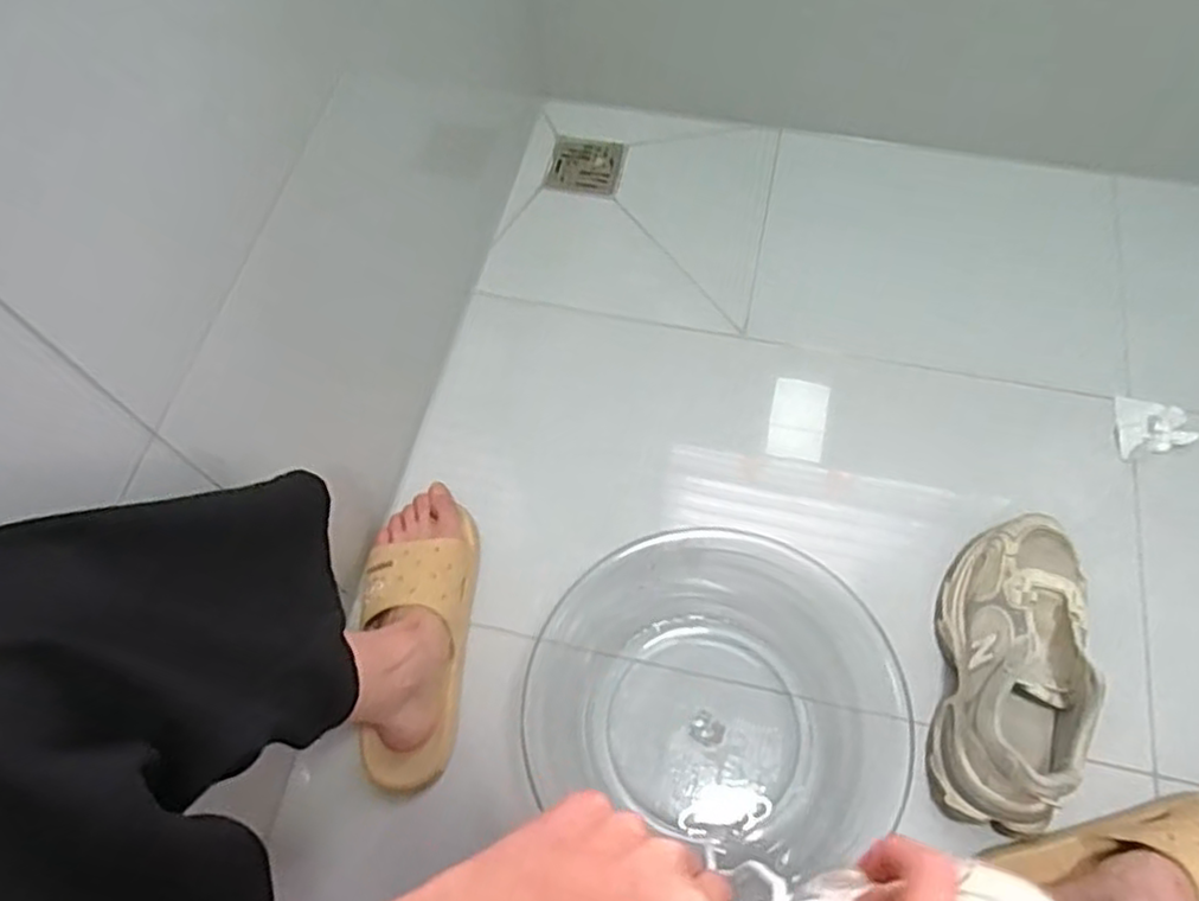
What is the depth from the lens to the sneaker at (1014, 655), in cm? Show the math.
Edges: (1026, 514), (1008, 836)
Physical size parallel to the image plane ≈ 29.1 cm
Size in the image = √((1026 - 1008)² + (836 - 514)²) = 323 px
Focal length ≈ 810 px
Distance = focal length · physical size / size in the image = 810 · 29.1 / 323 = 73.0 cm
